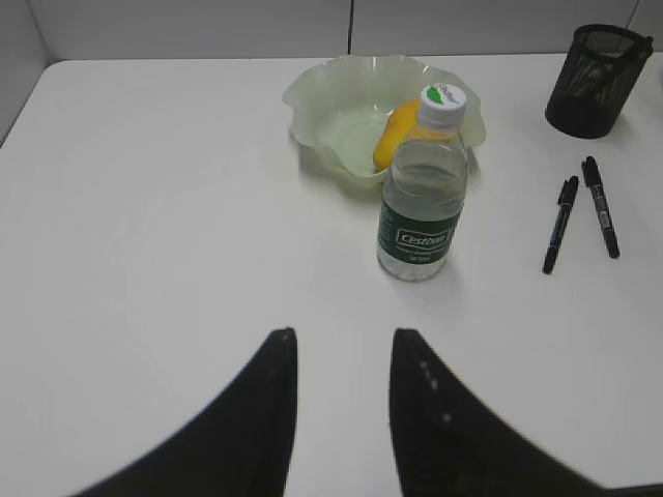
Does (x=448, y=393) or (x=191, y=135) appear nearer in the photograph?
(x=448, y=393)

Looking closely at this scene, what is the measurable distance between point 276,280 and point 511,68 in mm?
479

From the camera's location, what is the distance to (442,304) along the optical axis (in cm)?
42.6

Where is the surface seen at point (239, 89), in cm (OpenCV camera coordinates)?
(-11.5, -17.7, 64.0)

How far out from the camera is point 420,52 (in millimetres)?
723

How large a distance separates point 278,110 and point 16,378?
38.6cm

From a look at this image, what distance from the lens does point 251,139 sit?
57.0 cm

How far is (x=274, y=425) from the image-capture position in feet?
0.289

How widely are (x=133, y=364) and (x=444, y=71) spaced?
441 millimetres

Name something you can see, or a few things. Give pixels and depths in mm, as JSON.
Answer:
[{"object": "bottle", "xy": [420, 192], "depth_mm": 370}]

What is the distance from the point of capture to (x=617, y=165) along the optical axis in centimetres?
56.7

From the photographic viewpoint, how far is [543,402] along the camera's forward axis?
371 millimetres

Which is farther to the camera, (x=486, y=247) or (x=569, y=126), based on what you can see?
(x=569, y=126)

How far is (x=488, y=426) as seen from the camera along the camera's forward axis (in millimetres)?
78

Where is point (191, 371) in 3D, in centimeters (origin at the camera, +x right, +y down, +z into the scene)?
(-10.3, 10.3, 37.4)

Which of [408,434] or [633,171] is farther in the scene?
[633,171]

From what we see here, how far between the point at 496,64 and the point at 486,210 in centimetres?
30.1

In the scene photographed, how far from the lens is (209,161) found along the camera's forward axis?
542mm
